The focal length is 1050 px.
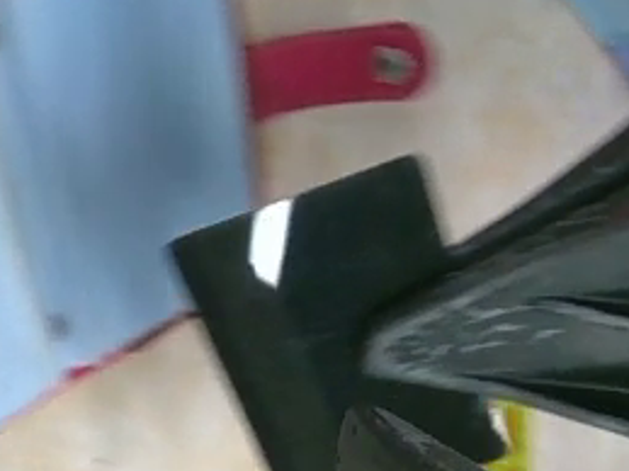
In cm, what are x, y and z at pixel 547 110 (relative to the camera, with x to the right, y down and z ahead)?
(8.2, -4.5, 42.3)

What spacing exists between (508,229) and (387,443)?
0.104 meters

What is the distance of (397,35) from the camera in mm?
288

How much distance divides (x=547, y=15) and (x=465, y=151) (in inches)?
2.57

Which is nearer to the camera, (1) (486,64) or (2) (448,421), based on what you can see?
(2) (448,421)

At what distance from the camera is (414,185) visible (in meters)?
0.223

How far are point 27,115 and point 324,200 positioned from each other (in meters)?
0.068

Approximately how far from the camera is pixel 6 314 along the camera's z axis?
0.227 m

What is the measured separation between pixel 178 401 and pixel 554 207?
4.62 inches

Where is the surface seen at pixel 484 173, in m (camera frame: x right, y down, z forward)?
(0.056, -0.021, 0.396)

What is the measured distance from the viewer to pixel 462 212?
15.31 inches

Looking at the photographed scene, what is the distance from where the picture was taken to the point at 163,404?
28.7cm

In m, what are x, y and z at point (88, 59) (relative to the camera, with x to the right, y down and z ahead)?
(-0.052, -0.041, 0.241)

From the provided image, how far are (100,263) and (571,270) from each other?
10.3 cm

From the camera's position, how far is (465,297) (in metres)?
0.225

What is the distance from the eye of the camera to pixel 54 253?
23.8 cm

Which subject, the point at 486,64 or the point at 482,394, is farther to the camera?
the point at 486,64

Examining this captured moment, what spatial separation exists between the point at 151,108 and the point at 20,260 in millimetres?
53

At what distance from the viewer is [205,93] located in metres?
0.271

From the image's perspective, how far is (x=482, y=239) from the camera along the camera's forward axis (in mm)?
230
